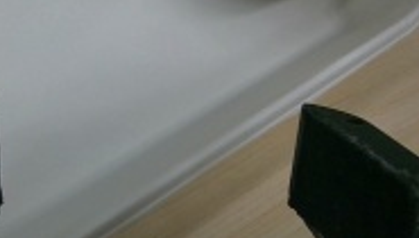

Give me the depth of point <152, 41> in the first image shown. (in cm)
19.5 cm
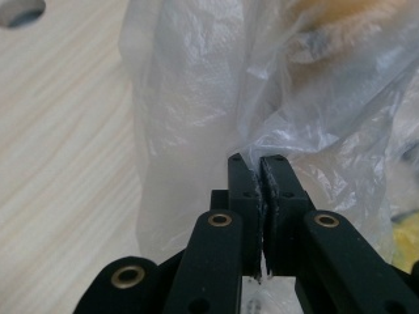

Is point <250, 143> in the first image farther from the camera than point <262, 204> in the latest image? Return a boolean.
true
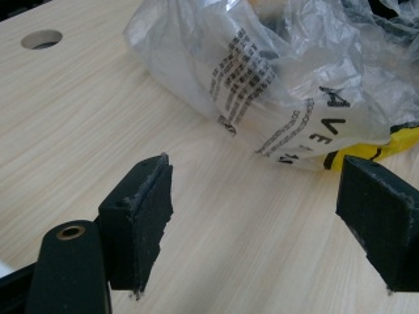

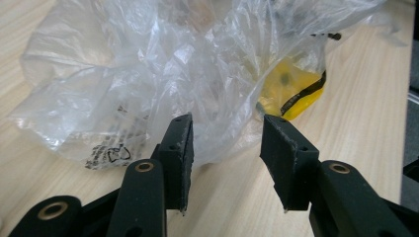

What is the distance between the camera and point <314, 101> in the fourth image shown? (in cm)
18.8 cm
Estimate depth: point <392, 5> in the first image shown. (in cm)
20.4 cm
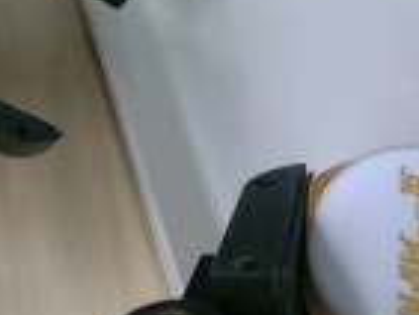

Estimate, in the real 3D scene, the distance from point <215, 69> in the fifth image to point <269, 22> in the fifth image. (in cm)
3.3 cm
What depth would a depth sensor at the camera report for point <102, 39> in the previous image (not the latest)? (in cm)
18.5 cm
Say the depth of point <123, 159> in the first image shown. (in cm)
16.7 cm
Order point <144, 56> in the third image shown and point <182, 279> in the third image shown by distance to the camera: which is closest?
point <182, 279> in the third image shown
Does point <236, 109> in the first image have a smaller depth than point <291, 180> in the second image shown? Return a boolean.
false
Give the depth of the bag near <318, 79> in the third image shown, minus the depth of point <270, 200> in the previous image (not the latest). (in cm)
2.7 cm
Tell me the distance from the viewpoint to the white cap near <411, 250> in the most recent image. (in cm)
8.0 cm
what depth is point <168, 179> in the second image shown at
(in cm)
19.8 cm
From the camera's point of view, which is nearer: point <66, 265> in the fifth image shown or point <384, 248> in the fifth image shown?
point <384, 248> in the fifth image shown
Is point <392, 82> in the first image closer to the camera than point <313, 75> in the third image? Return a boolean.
false
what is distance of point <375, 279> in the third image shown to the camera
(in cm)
18.8 cm
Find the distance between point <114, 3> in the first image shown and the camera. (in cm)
20.0 cm
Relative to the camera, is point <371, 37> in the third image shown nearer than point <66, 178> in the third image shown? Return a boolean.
false
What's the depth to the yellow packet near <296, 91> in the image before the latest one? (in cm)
16.3 cm
